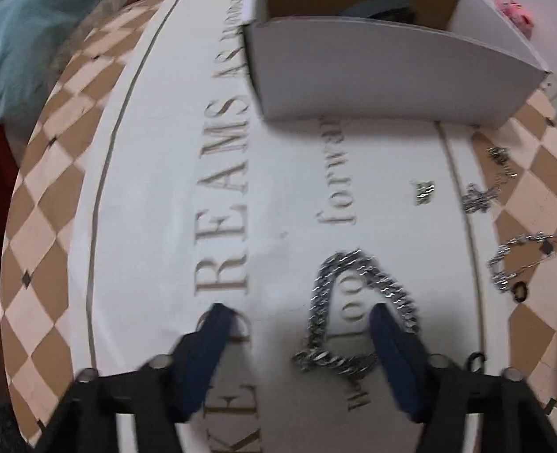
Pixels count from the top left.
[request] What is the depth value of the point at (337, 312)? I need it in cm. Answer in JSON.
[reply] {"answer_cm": 12.2}
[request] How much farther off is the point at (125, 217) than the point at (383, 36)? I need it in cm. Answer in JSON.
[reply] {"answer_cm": 5.3}
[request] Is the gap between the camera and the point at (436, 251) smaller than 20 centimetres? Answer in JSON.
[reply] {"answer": true}
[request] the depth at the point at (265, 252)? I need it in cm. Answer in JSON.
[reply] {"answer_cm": 13.3}
